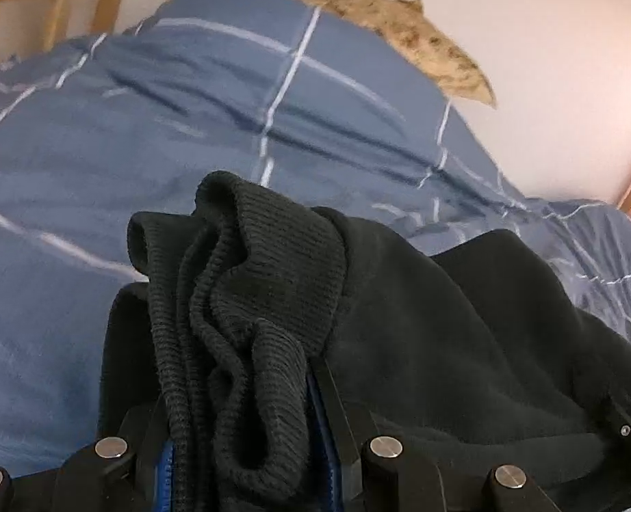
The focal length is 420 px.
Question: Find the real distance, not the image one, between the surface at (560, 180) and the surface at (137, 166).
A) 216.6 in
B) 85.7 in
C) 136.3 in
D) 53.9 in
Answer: D

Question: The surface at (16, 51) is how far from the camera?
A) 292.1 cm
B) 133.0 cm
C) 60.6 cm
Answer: C

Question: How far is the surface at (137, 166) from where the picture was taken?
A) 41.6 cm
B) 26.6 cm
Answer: A

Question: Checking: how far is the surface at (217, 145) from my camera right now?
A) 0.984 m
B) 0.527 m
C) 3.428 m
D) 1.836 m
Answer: B

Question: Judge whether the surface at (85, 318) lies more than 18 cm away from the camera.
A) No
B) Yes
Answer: B

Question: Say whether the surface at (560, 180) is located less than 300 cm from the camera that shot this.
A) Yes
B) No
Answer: A

